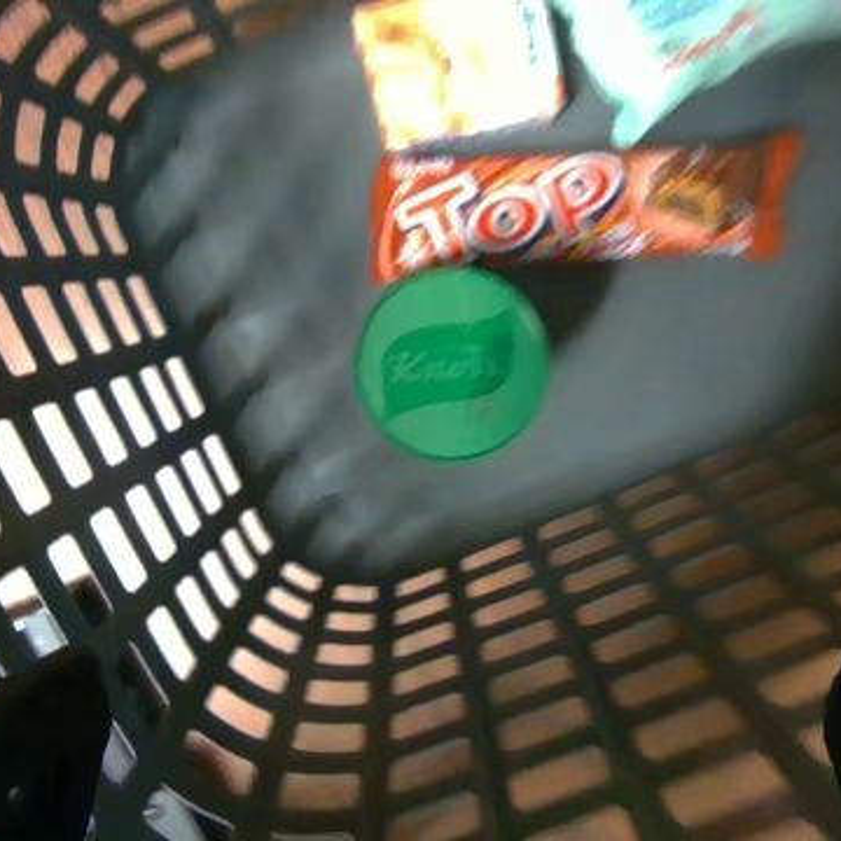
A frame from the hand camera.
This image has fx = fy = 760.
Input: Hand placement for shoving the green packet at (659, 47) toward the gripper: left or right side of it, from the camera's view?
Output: right
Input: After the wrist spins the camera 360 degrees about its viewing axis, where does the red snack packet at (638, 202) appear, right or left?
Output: right
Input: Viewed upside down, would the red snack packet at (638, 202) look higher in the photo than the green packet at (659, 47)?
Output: yes
